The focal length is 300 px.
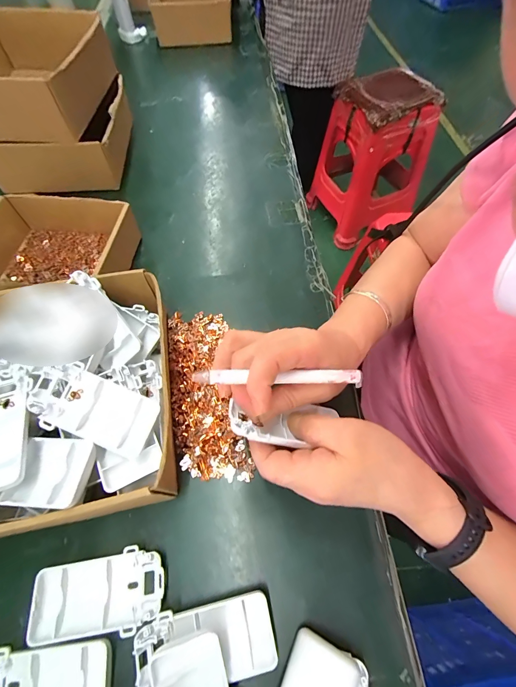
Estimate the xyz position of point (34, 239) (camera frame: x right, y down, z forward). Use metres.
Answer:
(-0.300, -0.139, 0.407)

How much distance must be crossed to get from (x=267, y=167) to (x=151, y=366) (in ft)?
1.27

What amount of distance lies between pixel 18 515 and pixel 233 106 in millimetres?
686

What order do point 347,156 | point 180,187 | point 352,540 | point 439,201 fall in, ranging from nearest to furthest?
point 352,540, point 439,201, point 180,187, point 347,156

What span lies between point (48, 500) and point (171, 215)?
377mm

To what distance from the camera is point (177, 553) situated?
246mm

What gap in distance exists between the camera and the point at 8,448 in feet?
0.73

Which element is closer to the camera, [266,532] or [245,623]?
[245,623]

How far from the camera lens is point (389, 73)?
1.07m

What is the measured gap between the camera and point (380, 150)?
1054 mm

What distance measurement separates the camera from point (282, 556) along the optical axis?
0.810ft

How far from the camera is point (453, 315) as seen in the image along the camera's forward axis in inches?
9.58

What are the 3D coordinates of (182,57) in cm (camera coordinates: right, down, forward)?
(-17.8, -67.6, 71.8)

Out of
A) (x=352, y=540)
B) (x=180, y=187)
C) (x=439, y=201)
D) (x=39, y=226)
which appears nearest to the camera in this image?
(x=352, y=540)

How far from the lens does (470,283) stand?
22.8 centimetres

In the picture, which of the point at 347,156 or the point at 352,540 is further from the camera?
the point at 347,156

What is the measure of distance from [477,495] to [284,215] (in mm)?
390

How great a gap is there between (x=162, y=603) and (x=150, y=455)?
0.10m

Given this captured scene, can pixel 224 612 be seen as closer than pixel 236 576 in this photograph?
Yes

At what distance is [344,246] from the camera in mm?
1380

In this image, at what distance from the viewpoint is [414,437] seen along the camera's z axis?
329 millimetres

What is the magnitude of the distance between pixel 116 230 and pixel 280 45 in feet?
3.81

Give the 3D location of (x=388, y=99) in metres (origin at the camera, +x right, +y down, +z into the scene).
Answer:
(0.437, -0.819, 1.018)
